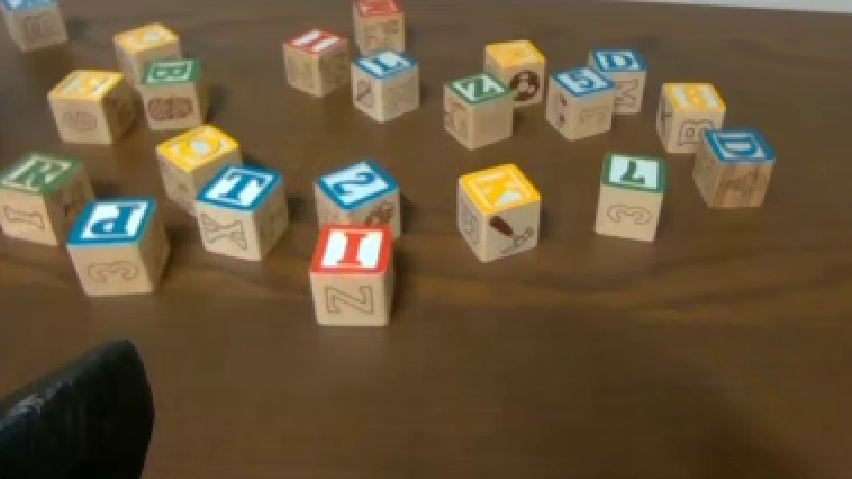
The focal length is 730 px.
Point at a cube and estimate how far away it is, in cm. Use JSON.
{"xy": [500, 203], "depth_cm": 32.9}
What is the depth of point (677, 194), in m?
0.387
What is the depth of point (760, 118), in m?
0.458
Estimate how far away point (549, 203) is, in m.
0.378
